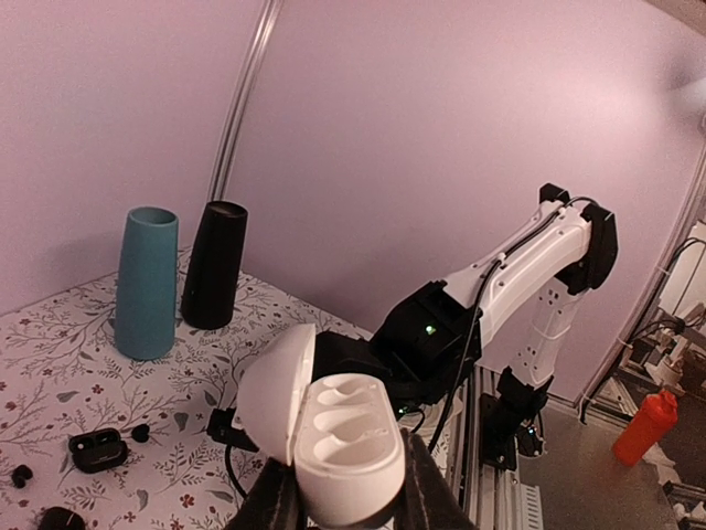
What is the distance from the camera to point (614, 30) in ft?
1.763

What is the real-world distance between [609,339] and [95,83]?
3.622ft

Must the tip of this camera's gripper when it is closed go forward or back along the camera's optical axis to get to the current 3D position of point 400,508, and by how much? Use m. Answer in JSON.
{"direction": "back", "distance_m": 0.027}

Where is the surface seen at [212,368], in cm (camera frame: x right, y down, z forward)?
(-21.2, 16.8, 54.1)

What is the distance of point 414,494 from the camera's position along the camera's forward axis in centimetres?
6.6

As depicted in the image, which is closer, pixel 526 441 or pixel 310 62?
pixel 526 441

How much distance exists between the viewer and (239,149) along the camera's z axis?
863 millimetres

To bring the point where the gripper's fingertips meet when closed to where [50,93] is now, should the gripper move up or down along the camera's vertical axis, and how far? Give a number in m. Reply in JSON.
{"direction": "up", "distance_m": 0.290}

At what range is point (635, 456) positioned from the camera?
0.564 metres

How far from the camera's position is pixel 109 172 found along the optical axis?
0.562m

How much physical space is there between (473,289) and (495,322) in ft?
0.114

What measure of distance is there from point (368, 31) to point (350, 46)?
2.10 inches

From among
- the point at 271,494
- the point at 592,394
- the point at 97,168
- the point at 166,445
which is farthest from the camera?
the point at 592,394

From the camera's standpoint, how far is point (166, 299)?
0.481 metres

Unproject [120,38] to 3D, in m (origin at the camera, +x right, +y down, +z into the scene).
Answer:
(-0.366, -0.354, 0.454)

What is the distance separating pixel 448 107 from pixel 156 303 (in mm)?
631

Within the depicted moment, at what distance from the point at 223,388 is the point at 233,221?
9.96 inches

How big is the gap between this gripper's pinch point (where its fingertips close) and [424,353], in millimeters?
209

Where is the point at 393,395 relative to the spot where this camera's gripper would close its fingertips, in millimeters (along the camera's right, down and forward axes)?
(34, 55, 187)

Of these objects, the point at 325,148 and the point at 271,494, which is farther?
the point at 325,148

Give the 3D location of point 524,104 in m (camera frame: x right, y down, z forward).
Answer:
(0.345, -0.306, 0.645)

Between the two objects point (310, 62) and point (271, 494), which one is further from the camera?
point (310, 62)

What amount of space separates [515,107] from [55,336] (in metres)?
0.906

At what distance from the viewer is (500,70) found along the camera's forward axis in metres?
0.643

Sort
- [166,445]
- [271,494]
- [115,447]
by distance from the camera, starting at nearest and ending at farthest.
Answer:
[271,494] < [115,447] < [166,445]

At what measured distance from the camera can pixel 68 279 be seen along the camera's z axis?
550 mm

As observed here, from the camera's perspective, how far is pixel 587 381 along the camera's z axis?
727 millimetres
